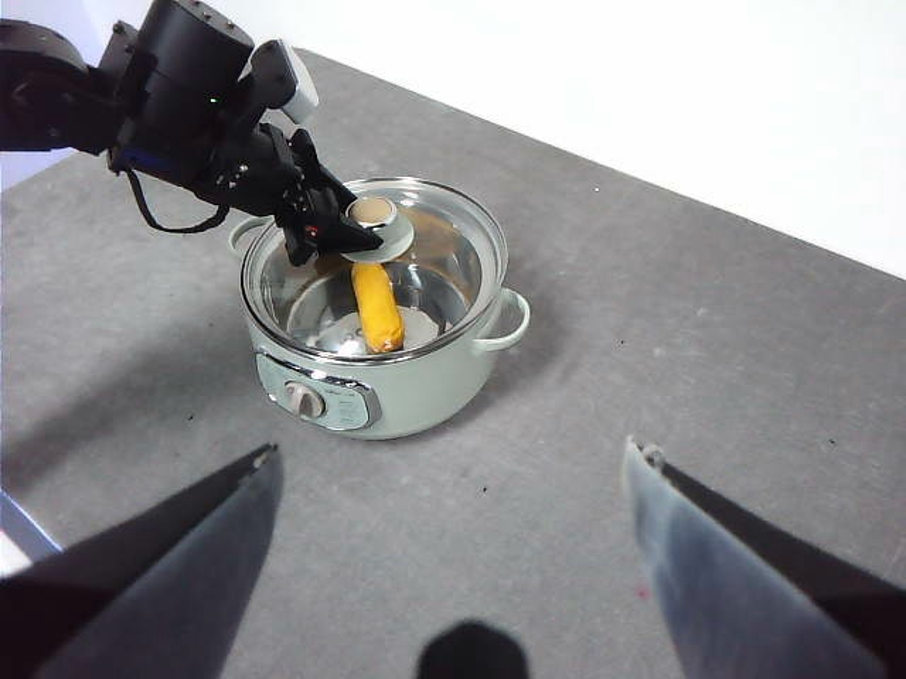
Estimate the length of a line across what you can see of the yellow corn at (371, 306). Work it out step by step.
Physical size: about 3.5 cm
Opposite edges: (358, 310), (394, 302)
Size in pixels = sqrt((394 - 358)^2 + (310 - 302)^2) = 37 px
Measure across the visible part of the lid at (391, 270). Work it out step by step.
Physical size: about 23.7 cm
Opposite edges: (242, 270), (504, 270)
Size in pixels = 504 - 242 = 262 px
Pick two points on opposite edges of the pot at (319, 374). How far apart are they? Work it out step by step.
Physical size: about 23.5 cm
Opposite edges: (255, 354), (506, 262)
Size in pixels = sqrt((506 - 255)^2 + (354 - 262)^2) = 267 px
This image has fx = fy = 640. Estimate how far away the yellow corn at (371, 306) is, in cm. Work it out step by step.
Distance from the camera = focal length * physical size / size in pixels = 640 * 3.5 / 37 = 60.5 cm
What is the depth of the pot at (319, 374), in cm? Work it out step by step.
Distance from the camera = focal length * physical size / size in pixels = 640 * 23.5 / 267 = 56.3 cm
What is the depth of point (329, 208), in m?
0.526
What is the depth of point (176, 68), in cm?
40.2
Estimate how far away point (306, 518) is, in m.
0.568
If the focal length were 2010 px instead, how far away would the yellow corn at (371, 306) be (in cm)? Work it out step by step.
Distance from the camera = focal length * physical size / size in pixels = 2010 * 3.5 / 37 = 190.1 cm
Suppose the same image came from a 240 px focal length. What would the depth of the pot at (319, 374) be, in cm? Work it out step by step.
Distance from the camera = focal length * physical size / size in pixels = 240 * 23.5 / 267 = 21.1 cm
